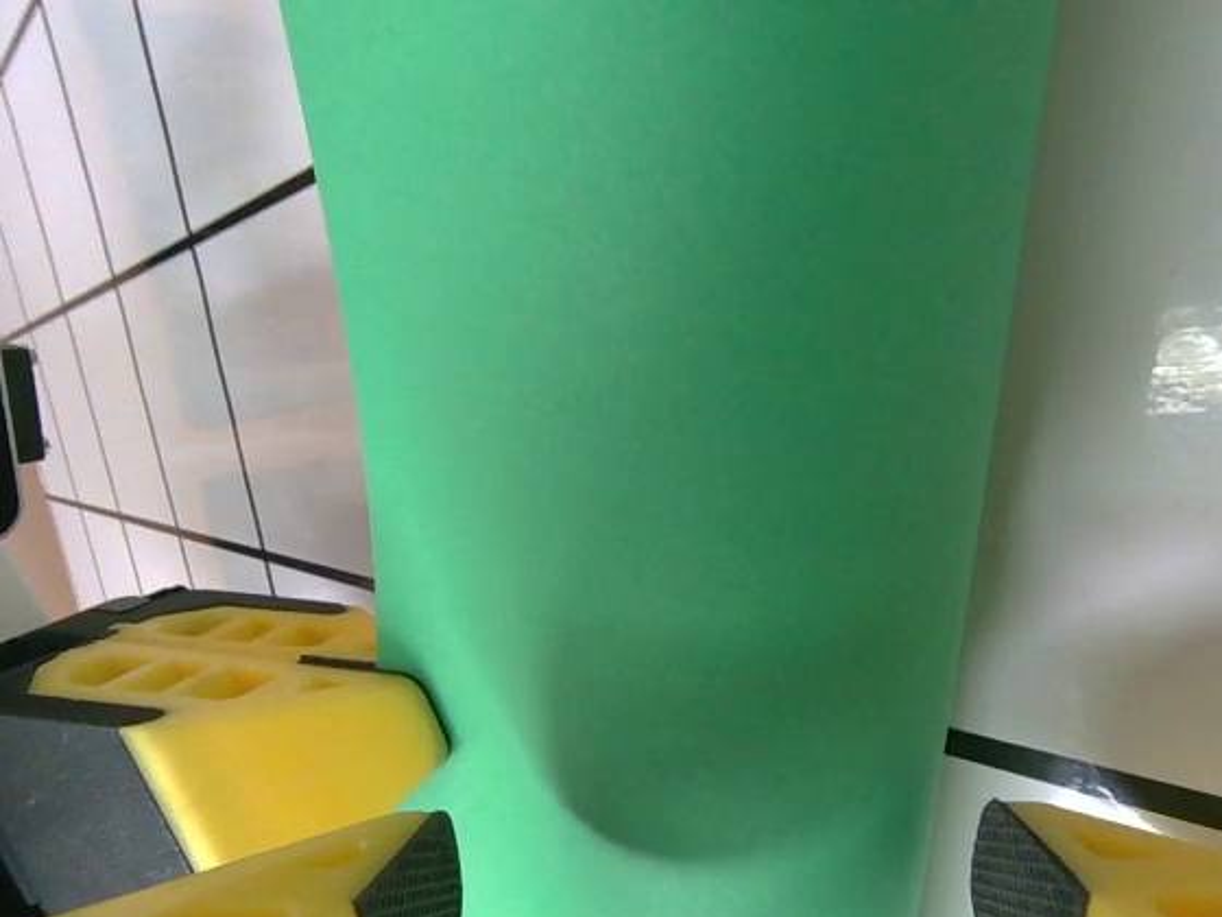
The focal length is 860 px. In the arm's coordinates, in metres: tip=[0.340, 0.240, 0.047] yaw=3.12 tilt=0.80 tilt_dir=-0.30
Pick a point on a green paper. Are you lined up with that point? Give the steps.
Green paper: at (677, 256)
Spot straight below the gripper: (716, 851)
Error right in the image ≈ 0.005 m, ignoring height (the point only appears left of the landing spot because of the viewpoint)
Error up in the image ≈ 0.061 m
Image right, in the arm's axes = (cos(yaw), sin(yaw)) = (cos(3.12), sin(3.12)) = (-1.000, 0.022)
Image up, in the arm's axes = (-sin(yaw), cos(yaw)) = (-0.022, -1.000)
Move = error right × image right + error up × image up = 0.005 × (-1.000, 0.022) + 0.061 × (-0.022, -1.000) = (-0.006, -0.061) m
Goal = tip + move = (0.340, 0.240) + (-0.006, -0.061) = (0.334, 0.179) m
Distance to move = √((-0.006)² + (-0.061)²) = 0.061 m
Lined up (within 0.02 m)? 0.061 ≥ 0.02, so no
